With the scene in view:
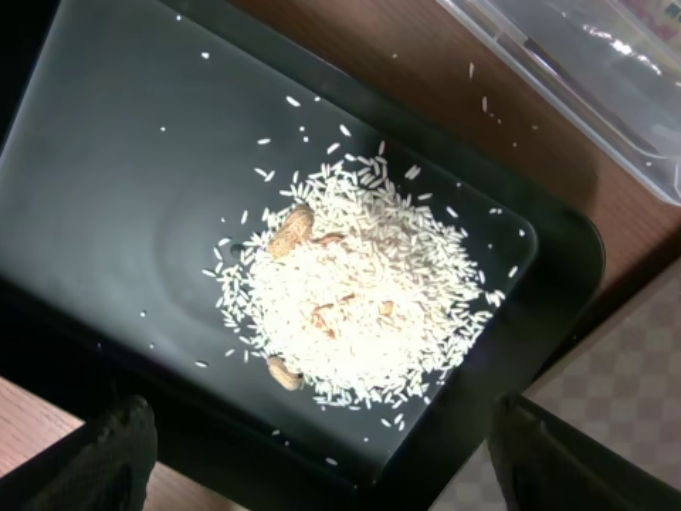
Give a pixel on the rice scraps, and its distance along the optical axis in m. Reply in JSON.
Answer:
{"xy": [348, 307], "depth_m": 0.219}

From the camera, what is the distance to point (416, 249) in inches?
8.61

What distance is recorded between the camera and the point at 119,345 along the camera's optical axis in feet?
0.773

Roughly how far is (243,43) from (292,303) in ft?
0.394

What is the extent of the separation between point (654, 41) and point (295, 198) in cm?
16.1

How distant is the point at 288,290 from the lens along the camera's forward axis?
223 millimetres

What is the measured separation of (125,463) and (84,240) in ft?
0.574

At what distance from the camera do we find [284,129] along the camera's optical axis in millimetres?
210

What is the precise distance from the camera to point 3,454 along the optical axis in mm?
254

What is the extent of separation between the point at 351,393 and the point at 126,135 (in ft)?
0.553

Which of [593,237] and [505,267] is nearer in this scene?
[593,237]

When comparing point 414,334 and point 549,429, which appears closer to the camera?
point 549,429

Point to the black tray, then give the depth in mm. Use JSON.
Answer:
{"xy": [46, 169], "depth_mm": 217}

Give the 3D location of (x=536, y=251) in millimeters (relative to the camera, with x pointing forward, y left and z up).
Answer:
(221, -92, 2)

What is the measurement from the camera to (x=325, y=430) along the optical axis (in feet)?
0.801

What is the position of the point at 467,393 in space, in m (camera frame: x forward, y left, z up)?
(0.226, -0.061, -0.067)

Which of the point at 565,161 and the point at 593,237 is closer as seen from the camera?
the point at 593,237

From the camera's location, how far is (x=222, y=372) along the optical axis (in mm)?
237

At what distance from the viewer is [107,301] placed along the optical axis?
231 mm
